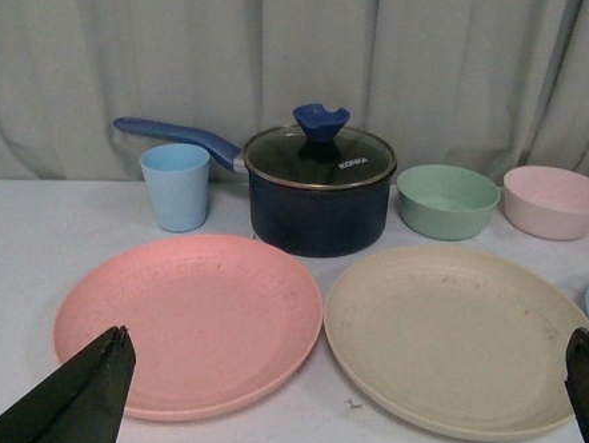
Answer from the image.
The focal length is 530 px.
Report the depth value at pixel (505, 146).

I'd estimate 0.690 meters.

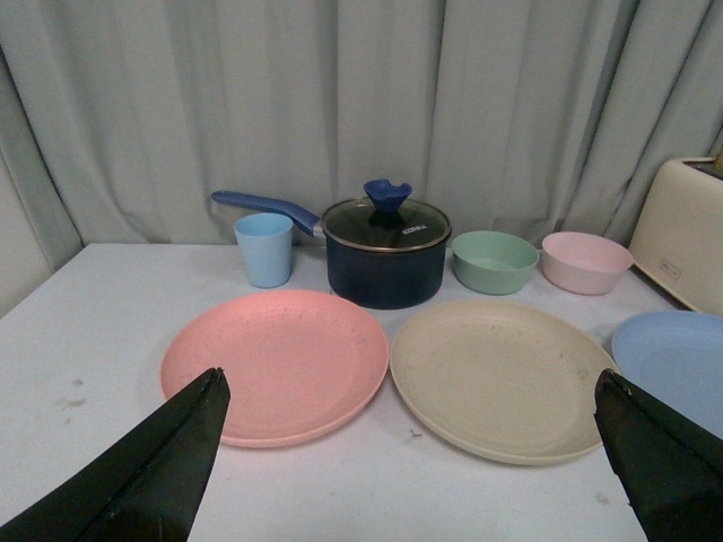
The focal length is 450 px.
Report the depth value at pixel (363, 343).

I'd estimate 0.494 meters.

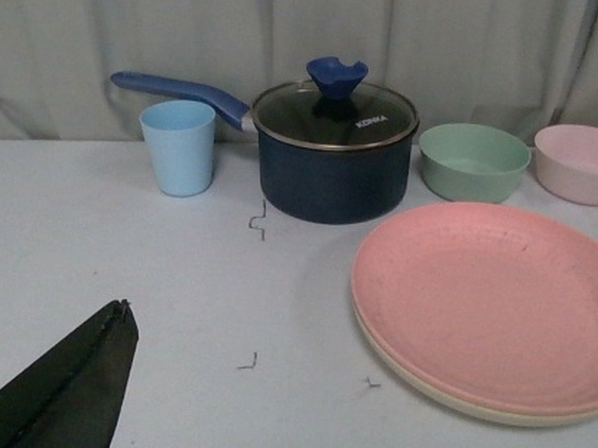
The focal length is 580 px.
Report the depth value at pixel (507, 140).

I'd estimate 0.642 meters.

